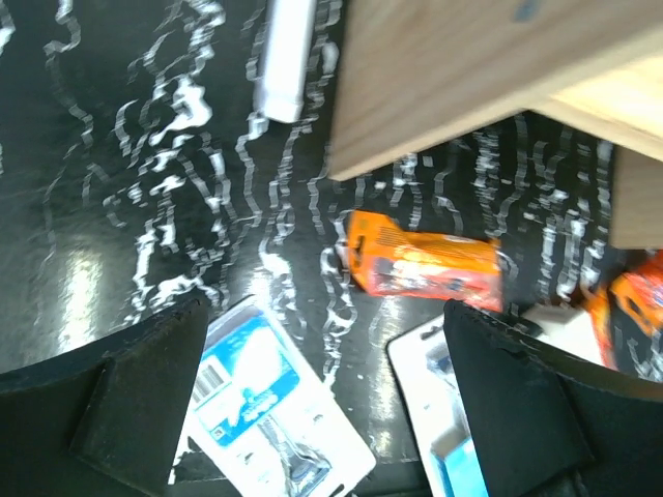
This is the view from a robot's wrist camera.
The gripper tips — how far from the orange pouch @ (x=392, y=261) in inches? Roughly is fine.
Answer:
around 8 inches
